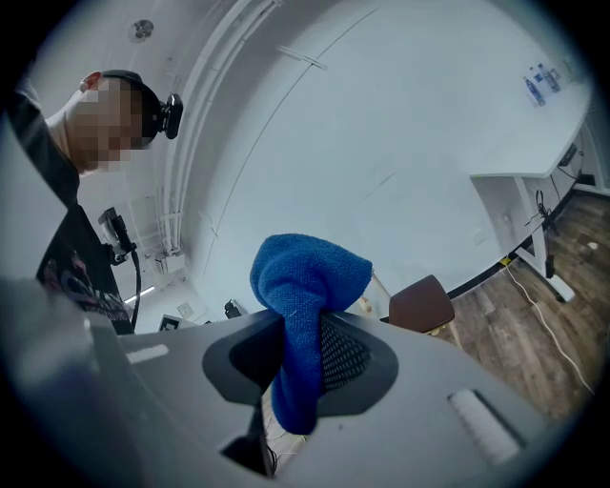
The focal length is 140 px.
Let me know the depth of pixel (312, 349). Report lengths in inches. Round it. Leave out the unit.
3
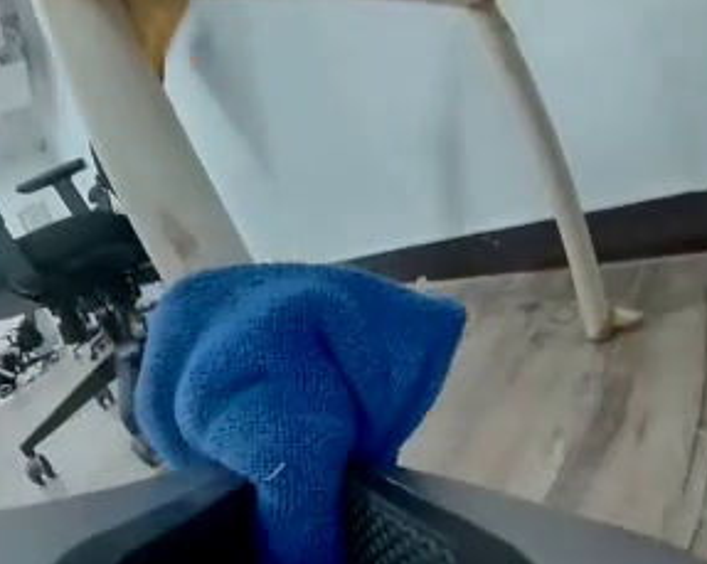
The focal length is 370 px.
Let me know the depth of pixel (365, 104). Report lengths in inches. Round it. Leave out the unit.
28
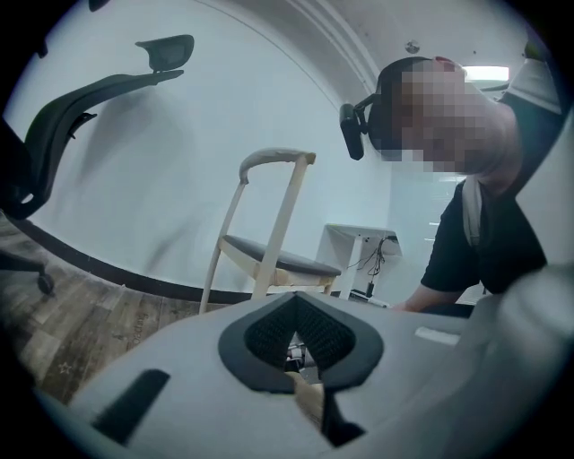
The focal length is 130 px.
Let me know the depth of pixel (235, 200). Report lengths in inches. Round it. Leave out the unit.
21
